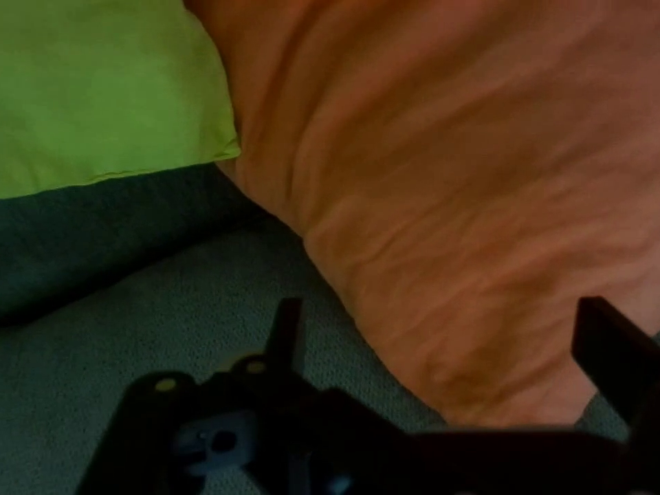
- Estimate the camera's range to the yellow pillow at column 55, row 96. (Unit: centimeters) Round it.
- Maybe 20 centimeters.
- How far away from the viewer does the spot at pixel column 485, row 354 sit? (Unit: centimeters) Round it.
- It's about 25 centimeters away.
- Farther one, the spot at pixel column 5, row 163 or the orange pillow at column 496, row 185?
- The orange pillow at column 496, row 185 is further away.
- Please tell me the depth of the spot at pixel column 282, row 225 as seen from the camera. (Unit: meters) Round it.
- Roughly 0.37 meters.
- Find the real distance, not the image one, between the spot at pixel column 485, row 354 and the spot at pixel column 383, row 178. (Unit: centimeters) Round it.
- 10 centimeters
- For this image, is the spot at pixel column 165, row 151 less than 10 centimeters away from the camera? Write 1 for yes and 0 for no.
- 0
